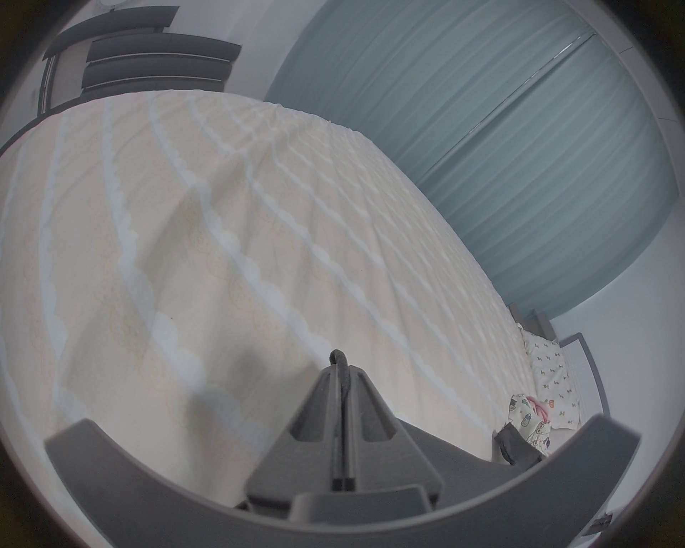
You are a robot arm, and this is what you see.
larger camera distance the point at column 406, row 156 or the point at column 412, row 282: the point at column 406, row 156
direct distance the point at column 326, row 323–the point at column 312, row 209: 5.9 in
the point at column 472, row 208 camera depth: 41.8 in
